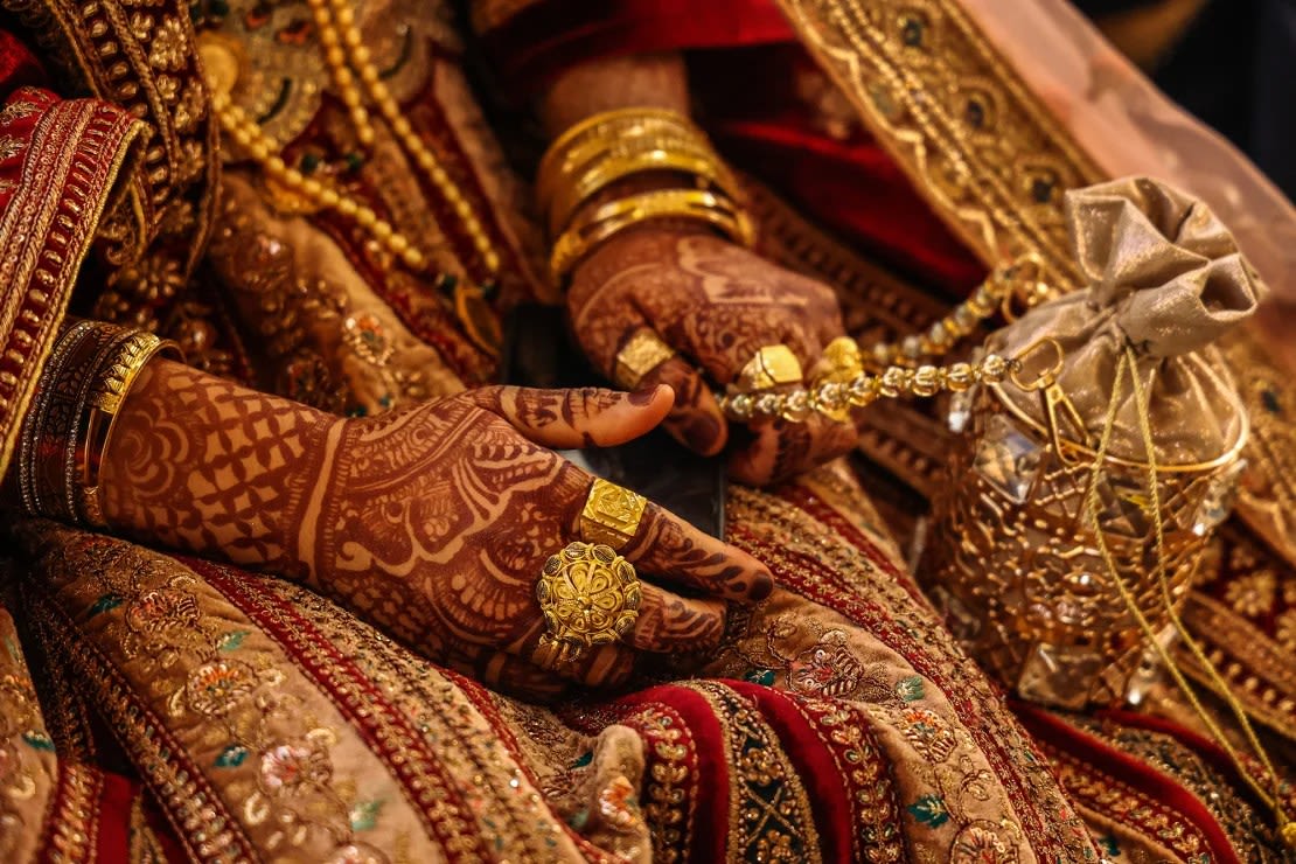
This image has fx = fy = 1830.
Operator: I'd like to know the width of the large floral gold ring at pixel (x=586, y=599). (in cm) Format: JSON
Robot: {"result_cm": 2.9}
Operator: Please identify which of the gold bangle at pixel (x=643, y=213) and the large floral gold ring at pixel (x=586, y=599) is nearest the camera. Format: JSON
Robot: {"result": "large floral gold ring"}
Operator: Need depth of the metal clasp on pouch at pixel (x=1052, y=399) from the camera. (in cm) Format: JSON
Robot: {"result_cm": 55.6}
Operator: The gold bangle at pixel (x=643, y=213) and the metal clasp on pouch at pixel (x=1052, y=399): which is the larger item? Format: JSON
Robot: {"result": "gold bangle"}
